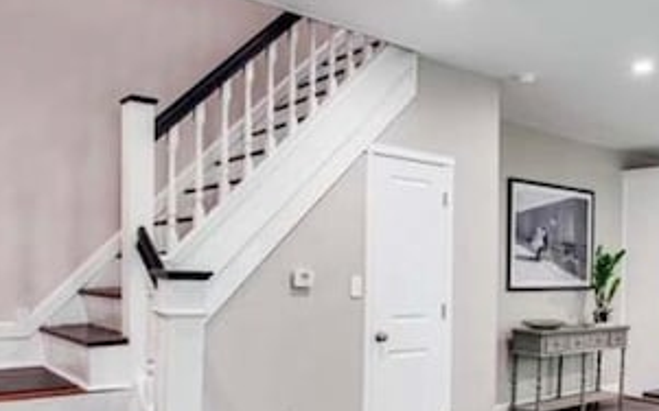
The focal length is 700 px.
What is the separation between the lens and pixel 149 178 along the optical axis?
341 centimetres

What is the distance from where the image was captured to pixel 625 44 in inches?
159

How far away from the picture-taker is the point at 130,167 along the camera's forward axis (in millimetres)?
3388

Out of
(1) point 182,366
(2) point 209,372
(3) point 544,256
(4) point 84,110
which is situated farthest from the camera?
(3) point 544,256

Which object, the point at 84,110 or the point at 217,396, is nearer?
the point at 217,396

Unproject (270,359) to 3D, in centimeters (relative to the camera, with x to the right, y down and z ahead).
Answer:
(-31, 84, 376)

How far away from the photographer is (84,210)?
4241mm

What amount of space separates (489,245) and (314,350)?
1.61 m

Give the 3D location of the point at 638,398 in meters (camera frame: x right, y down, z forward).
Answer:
(3.22, 2.01, 6.79)

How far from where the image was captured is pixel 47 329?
3.90m

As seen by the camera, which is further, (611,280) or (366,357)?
(611,280)

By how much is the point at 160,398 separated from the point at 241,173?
4.81 feet

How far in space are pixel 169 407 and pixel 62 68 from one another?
7.39 ft

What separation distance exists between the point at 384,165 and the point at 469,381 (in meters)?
1.61

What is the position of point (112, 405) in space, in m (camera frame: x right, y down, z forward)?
(-0.98, 0.92, 3.23)

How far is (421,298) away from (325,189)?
1.00 m

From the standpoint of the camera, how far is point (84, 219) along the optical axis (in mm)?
4236

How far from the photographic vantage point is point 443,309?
14.8ft

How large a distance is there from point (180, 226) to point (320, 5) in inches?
58.2

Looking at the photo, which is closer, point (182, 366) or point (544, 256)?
point (182, 366)

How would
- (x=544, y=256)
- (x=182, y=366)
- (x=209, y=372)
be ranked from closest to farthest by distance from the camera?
1. (x=182, y=366)
2. (x=209, y=372)
3. (x=544, y=256)

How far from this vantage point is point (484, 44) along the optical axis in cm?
417

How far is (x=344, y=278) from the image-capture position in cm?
408
